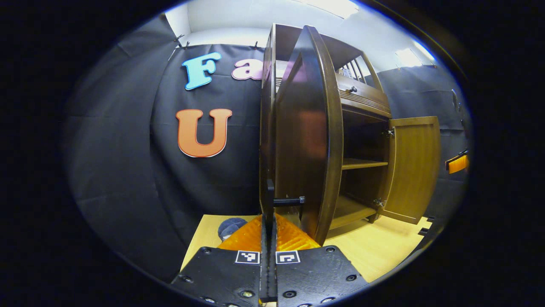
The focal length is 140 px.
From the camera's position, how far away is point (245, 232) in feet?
0.33

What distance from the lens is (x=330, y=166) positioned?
0.12 m

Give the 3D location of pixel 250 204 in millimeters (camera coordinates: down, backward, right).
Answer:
(328, -752, -118)

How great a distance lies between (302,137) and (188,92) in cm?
75.3

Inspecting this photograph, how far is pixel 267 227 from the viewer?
110 millimetres

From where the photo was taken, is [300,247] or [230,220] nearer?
[300,247]

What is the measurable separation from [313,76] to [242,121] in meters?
0.62

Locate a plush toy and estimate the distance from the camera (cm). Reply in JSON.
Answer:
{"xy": [232, 226], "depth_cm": 27.9}

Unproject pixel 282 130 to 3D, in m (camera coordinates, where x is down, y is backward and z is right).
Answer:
(-0.061, -0.279, 0.026)

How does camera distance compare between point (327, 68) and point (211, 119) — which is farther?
point (211, 119)

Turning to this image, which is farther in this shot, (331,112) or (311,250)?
(331,112)

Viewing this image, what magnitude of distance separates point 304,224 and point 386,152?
1.843 feet

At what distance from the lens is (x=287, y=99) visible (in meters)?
0.24

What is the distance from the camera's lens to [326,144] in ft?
0.39

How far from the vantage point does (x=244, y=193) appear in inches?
28.95

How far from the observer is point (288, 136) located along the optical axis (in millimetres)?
238

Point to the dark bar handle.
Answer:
[286, 200]

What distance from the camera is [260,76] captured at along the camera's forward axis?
70.1 cm

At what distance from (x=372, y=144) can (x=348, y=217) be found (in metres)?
0.41
